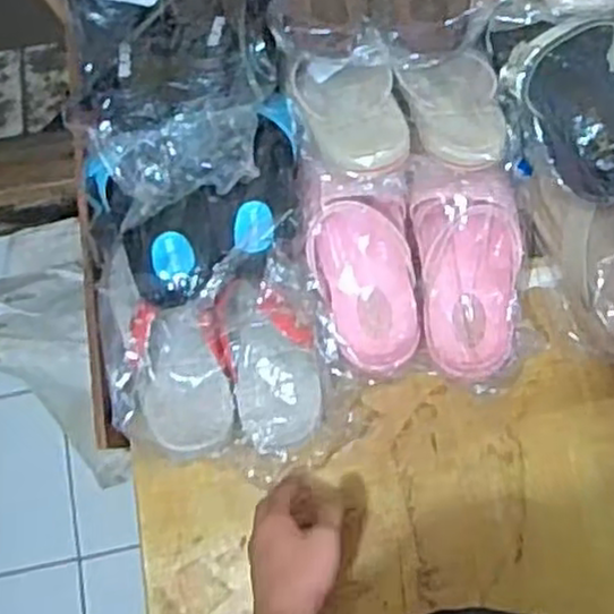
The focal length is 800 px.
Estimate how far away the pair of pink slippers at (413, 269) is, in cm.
71.0
